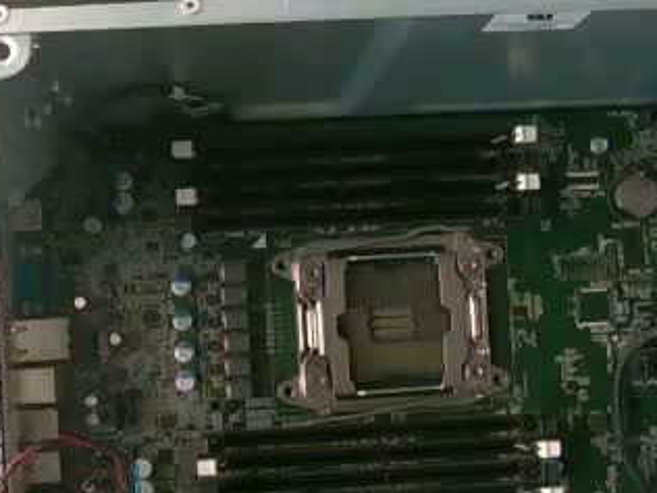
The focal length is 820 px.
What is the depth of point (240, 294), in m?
0.356
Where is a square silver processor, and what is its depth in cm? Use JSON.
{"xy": [391, 308], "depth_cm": 36.0}
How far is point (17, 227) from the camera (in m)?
0.338
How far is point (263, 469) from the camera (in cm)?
35.7
